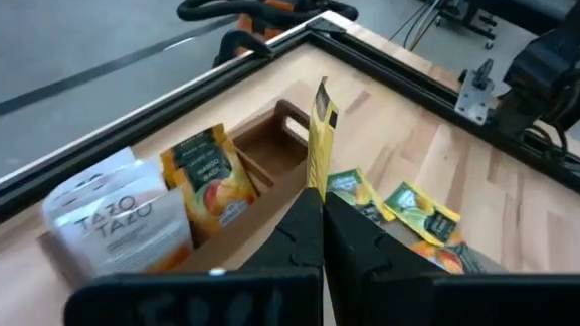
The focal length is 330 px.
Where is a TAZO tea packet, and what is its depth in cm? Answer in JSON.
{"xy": [430, 219], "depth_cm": 36.7}
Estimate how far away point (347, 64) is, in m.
0.572
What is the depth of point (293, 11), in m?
1.497
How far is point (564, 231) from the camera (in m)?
0.416
